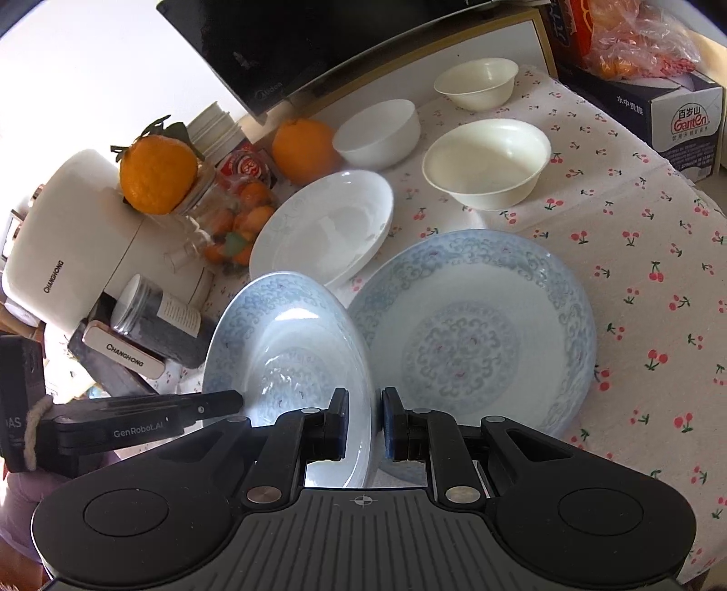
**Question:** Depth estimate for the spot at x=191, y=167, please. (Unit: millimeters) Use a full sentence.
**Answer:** From the viewpoint of this photo, the spot at x=191, y=167 is 322 millimeters away.

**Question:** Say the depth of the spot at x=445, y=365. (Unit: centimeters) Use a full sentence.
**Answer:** The range from the camera to the spot at x=445, y=365 is 21.7 centimeters.

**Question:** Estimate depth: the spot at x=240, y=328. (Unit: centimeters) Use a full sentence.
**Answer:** Seen from the camera, the spot at x=240, y=328 lies at a depth of 20.7 centimeters.

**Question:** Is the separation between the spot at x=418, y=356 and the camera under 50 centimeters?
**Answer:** yes

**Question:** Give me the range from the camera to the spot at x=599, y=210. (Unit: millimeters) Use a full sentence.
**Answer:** In camera coordinates, the spot at x=599, y=210 has a depth of 211 millimeters.

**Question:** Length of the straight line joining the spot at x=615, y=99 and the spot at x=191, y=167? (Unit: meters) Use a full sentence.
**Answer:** As the crow flies, the spot at x=615, y=99 to the spot at x=191, y=167 is 0.681 meters.

